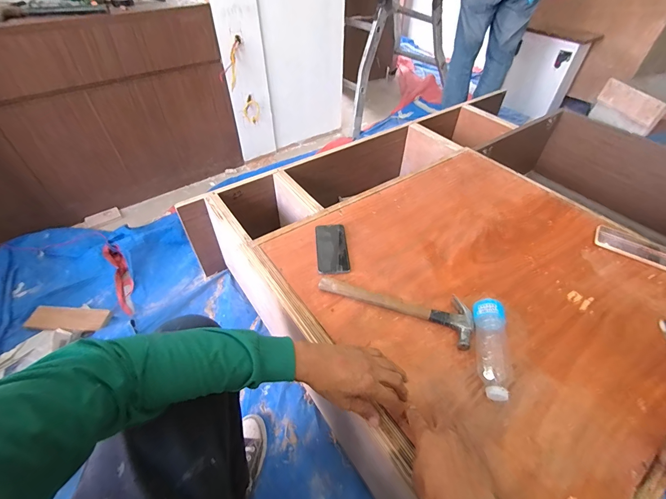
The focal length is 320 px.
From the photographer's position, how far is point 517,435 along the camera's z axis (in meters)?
0.504

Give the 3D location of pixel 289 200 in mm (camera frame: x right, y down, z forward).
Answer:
(-135, -150, 980)

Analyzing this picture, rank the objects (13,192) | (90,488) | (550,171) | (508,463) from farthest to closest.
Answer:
(550,171) → (13,192) → (508,463) → (90,488)

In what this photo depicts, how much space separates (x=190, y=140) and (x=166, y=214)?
0.333 m

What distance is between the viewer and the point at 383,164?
4.069ft

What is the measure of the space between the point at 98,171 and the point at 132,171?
4.49 inches

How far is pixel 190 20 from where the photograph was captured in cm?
112.1

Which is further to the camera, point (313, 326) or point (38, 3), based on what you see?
point (38, 3)

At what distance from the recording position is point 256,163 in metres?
1.635

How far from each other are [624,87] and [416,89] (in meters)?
1.235

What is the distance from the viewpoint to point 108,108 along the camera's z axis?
1139mm

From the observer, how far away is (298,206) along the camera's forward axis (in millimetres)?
966

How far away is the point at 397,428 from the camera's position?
0.497 m

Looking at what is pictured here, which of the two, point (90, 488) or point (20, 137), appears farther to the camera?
point (20, 137)

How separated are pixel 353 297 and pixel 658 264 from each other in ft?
2.360

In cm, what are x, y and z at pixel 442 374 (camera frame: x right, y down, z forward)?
(19.7, 22.4, 57.1)

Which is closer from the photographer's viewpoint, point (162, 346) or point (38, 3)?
point (162, 346)

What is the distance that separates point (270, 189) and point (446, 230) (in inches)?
22.14

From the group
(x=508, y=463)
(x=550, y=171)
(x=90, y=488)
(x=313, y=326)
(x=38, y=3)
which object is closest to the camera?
(x=90, y=488)

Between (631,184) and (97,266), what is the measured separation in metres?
2.105

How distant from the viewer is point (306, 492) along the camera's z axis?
70.8cm

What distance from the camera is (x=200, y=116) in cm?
132.9

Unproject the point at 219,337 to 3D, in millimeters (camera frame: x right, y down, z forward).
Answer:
(-160, 124, 448)
